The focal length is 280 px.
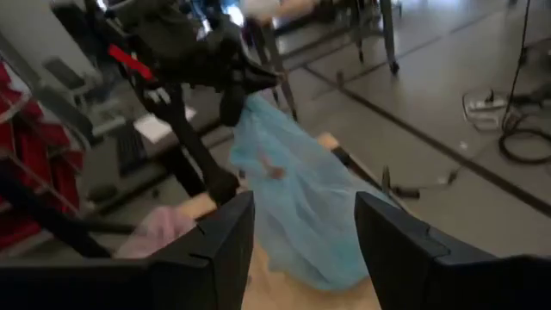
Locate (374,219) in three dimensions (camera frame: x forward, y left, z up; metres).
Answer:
(0.086, -0.030, -0.020)

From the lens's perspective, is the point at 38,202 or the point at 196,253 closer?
the point at 196,253

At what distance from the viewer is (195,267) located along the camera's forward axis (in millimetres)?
54

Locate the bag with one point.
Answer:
(293,198)

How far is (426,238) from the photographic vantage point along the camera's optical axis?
6.7 centimetres

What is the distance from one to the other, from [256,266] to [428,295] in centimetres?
66.9

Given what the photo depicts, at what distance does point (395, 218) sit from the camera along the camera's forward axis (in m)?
0.078

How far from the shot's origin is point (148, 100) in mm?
584

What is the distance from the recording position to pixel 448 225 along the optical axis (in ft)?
4.855

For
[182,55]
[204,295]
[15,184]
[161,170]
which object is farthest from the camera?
[161,170]

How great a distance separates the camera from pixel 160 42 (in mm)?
382

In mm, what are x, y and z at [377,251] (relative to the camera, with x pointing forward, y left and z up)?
(85, -30, -30)

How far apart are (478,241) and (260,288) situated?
50.72 inches

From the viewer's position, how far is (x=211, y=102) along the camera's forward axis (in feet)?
3.916

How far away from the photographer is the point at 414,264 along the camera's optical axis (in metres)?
0.066

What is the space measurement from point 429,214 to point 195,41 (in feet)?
5.253

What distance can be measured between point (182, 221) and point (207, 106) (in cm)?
61.1

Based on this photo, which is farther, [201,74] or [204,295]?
[201,74]
